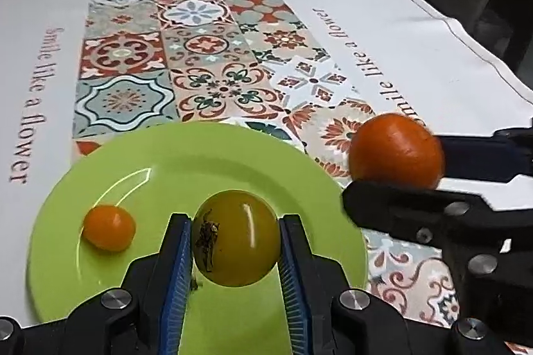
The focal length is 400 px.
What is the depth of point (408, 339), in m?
0.063
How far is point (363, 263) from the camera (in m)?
0.231
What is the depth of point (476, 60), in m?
0.502
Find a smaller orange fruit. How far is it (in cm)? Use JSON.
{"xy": [108, 226], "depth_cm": 23.3}
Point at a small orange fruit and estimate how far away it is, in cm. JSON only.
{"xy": [390, 148], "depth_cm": 13.3}
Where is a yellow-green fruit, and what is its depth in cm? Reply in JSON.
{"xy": [237, 241], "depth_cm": 10.2}
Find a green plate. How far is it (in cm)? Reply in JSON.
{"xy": [162, 171], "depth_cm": 29.6}
